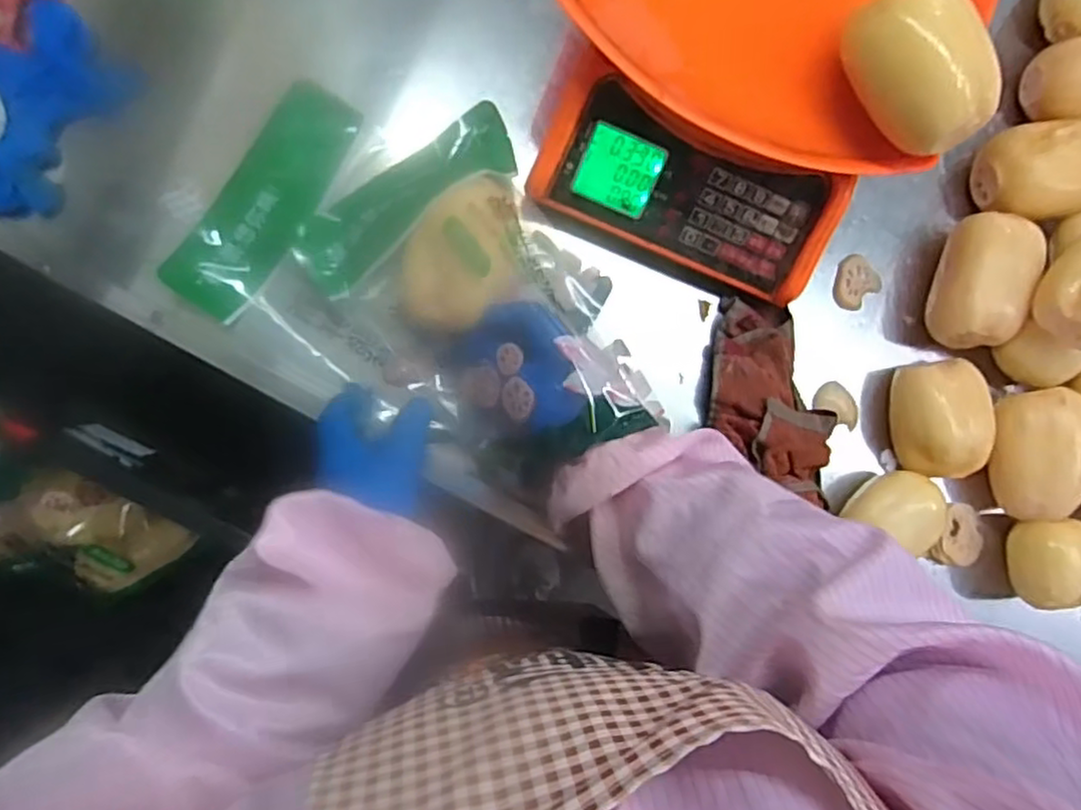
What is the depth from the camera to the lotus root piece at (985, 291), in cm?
57.5
